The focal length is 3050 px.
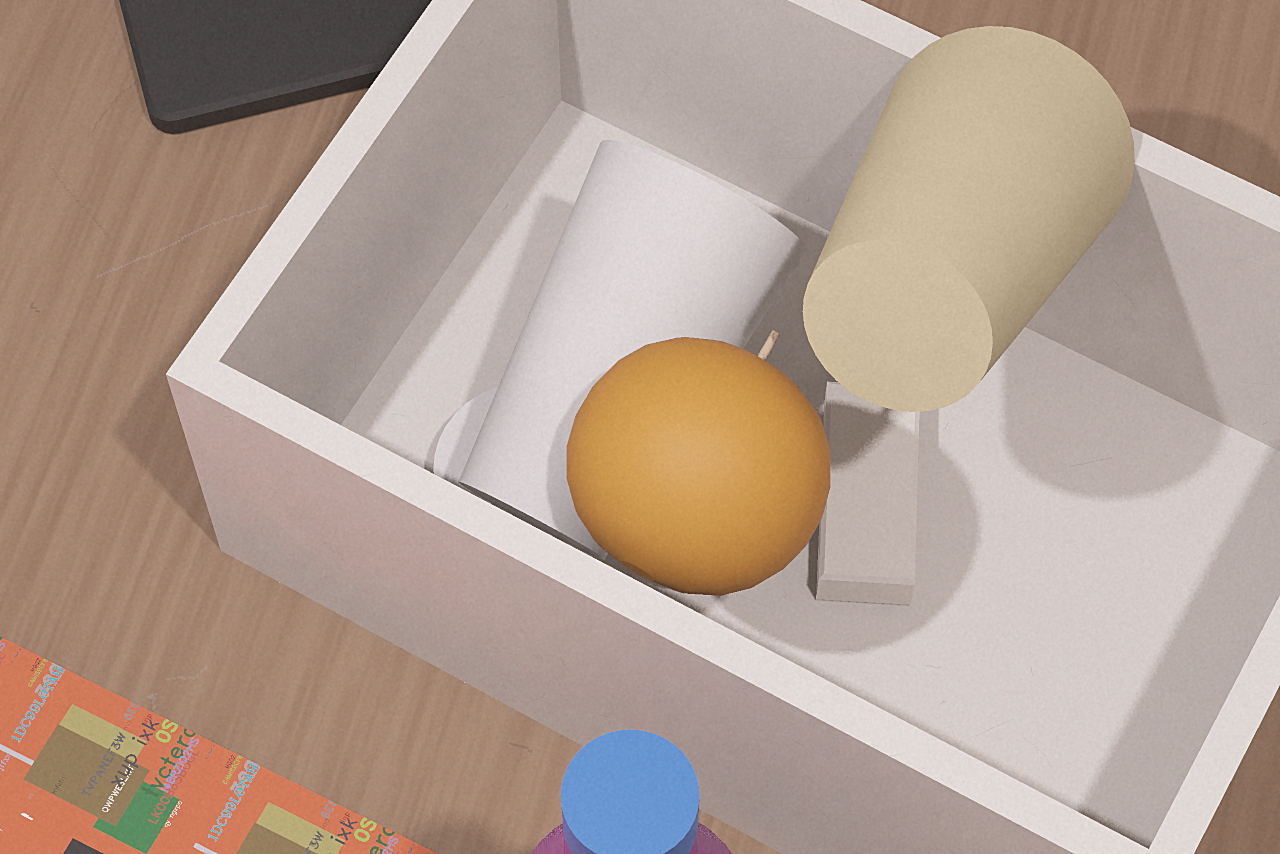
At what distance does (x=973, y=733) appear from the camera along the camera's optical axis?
906 mm

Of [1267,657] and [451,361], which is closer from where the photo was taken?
[1267,657]

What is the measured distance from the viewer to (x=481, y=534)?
2.645 feet

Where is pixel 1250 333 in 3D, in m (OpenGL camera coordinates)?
(0.180, 0.028, -0.898)

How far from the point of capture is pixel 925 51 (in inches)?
33.77

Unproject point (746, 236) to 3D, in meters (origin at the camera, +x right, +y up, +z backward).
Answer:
(0.030, 0.054, -0.858)

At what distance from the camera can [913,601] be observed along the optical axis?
92.4 centimetres

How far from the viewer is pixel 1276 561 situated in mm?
930

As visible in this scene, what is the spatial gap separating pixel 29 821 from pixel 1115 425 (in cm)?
35.1

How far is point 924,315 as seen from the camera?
783mm

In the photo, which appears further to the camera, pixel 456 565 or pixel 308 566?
pixel 308 566

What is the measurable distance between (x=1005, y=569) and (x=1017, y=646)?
0.083ft

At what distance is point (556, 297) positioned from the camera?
865mm

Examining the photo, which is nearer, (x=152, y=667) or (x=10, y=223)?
(x=152, y=667)

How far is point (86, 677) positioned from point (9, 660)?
29 mm

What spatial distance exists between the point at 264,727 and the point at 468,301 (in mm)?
154

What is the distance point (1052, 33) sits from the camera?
1.016 m

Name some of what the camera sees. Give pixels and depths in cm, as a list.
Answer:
- block (868,502): 91.8 cm
